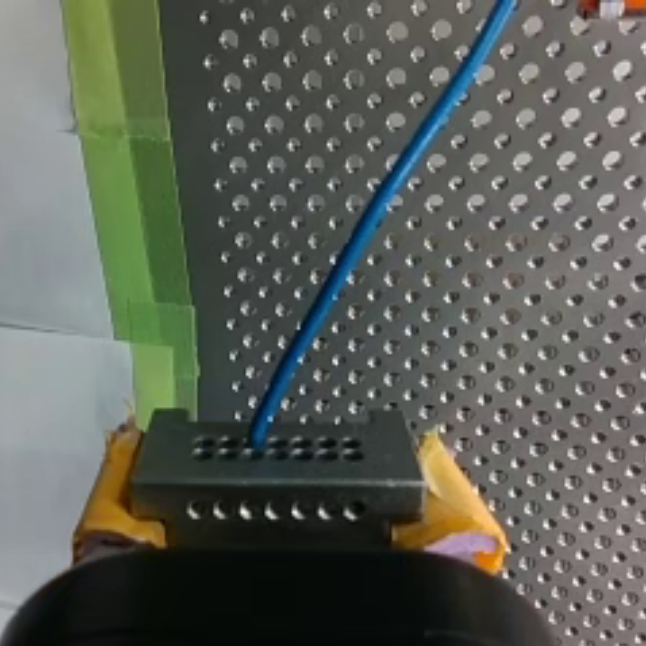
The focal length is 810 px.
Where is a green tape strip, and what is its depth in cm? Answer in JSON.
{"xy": [155, 277], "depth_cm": 45.7}
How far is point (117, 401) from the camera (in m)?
0.503
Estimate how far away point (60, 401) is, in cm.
51.5
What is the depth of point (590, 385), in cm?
43.6
